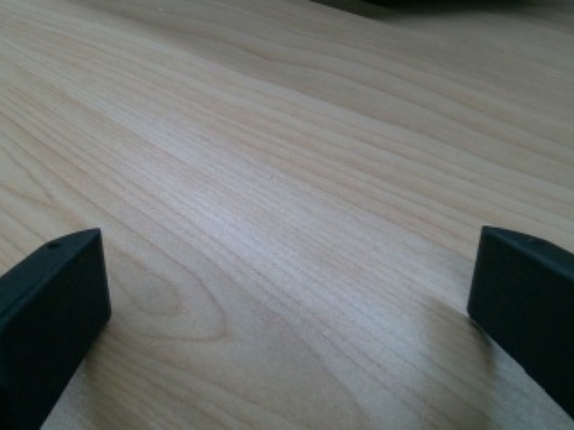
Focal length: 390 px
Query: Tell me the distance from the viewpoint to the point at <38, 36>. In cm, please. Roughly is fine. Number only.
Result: 12
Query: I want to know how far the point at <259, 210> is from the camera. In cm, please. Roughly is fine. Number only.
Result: 8
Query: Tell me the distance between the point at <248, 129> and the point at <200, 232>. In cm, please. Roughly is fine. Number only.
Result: 3
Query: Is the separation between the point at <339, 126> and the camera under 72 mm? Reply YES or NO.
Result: NO.
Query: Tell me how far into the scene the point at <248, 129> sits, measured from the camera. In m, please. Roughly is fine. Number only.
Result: 0.10
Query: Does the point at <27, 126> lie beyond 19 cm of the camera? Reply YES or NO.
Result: NO.
